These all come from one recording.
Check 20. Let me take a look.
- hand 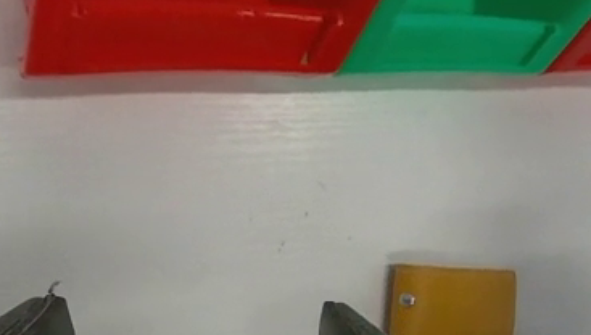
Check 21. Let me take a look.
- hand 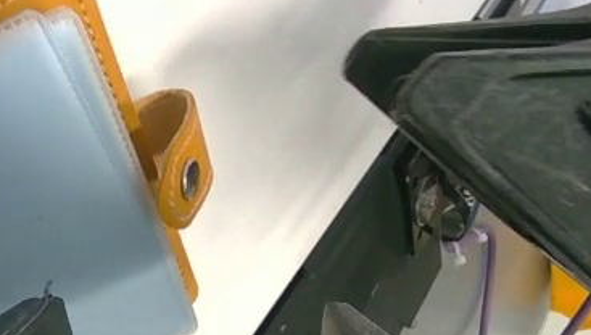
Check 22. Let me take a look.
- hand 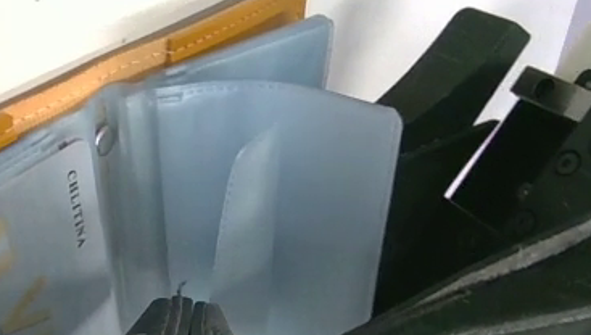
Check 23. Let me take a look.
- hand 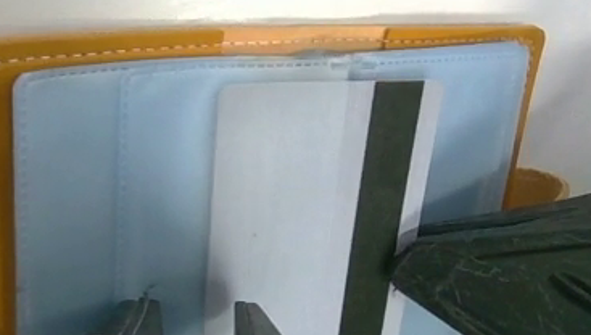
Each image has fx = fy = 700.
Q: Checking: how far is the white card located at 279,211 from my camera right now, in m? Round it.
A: 0.16 meters.
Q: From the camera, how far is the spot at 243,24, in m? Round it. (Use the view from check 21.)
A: 0.24 meters.
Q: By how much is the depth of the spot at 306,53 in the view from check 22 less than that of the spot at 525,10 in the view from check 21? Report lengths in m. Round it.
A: 0.37 meters.
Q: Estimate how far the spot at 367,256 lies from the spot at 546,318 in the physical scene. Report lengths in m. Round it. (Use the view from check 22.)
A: 0.05 meters.
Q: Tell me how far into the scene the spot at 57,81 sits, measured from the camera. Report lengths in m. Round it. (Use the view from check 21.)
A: 0.14 meters.
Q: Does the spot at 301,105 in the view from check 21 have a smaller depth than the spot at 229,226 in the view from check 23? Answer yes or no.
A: No.
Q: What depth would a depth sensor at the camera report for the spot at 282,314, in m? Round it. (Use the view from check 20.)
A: 0.29 meters.
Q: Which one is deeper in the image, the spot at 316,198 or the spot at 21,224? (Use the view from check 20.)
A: The spot at 316,198.
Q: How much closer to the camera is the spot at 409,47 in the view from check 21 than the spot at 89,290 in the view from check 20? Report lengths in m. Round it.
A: 0.07 meters.
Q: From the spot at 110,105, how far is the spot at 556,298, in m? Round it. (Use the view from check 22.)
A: 0.10 meters.
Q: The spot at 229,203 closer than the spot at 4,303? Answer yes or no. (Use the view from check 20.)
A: No.
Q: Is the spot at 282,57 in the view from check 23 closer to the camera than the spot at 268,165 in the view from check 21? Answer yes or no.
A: Yes.
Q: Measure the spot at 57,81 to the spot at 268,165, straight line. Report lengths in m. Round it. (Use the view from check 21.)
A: 0.14 meters.
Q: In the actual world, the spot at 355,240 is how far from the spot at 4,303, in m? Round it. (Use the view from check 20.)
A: 0.16 meters.
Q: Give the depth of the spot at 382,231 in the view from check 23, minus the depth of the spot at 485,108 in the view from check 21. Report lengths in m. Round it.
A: 0.03 meters.
